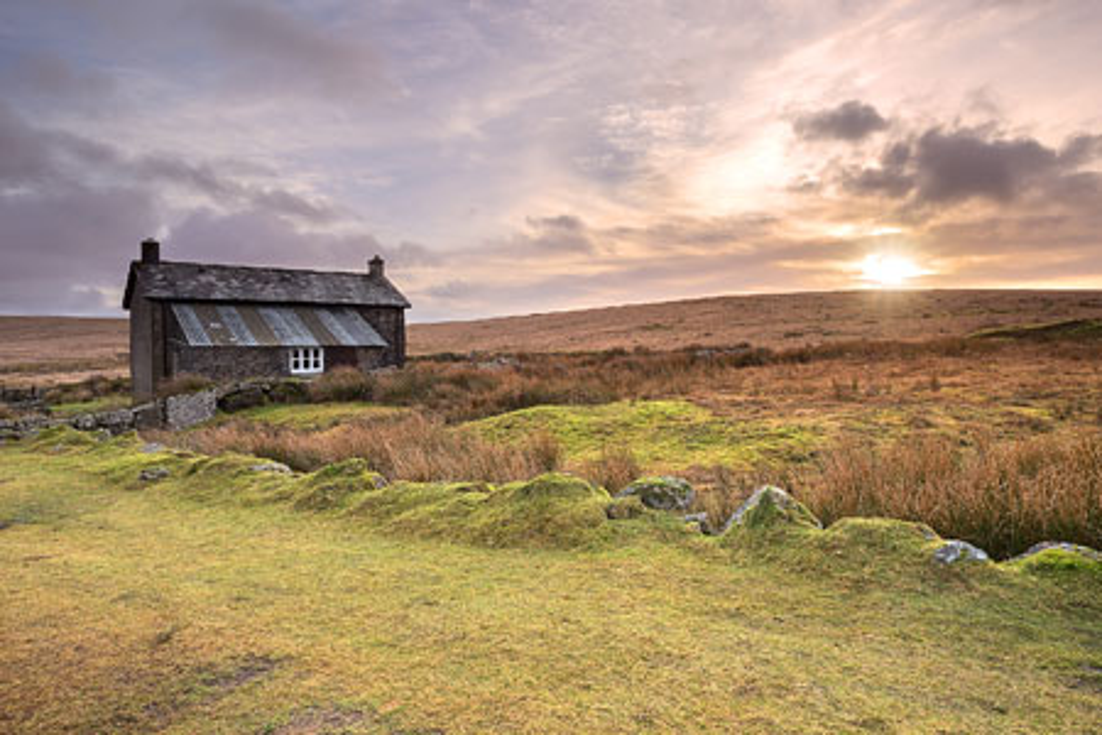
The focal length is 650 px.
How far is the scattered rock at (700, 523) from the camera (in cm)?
500.0
